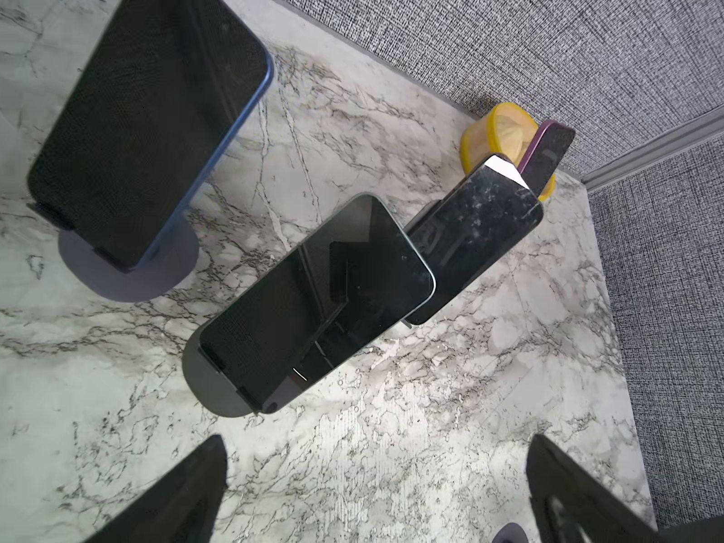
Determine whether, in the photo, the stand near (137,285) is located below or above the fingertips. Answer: Above
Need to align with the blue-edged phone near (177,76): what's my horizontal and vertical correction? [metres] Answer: Left: 0.097 m, up: 0.103 m
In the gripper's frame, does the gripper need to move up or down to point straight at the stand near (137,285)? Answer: Down
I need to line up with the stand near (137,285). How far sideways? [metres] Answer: Left: 0.179 m
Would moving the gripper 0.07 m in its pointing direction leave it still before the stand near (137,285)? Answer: Yes
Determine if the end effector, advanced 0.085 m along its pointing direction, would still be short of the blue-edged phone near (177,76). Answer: Yes
